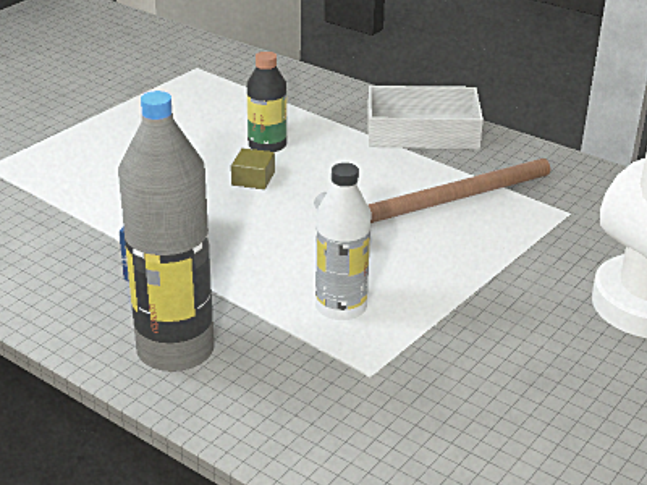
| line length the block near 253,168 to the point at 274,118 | 0.4 feet |
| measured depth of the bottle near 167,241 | 3.7 feet |
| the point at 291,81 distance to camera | 6.0 feet |
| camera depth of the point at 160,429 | 3.8 feet |
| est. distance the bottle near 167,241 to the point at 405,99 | 2.2 feet |
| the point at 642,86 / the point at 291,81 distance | 4.0 feet |
